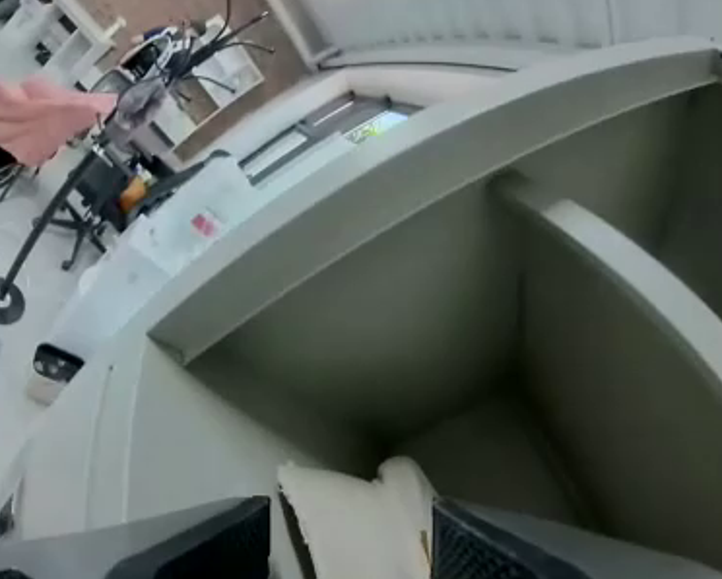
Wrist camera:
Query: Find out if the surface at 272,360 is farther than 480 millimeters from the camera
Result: nope
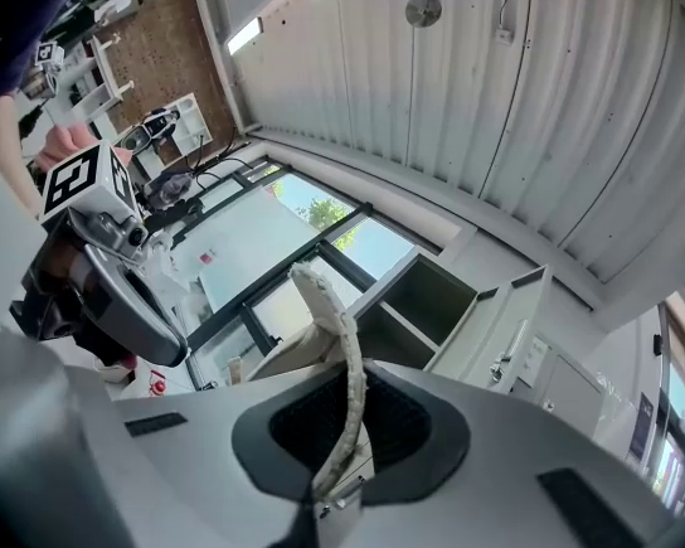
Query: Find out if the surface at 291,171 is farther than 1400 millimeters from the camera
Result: yep
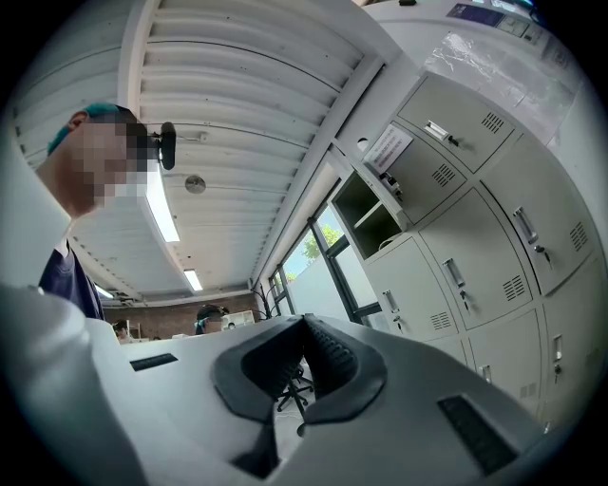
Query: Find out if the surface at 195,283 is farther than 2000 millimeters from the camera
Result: yep
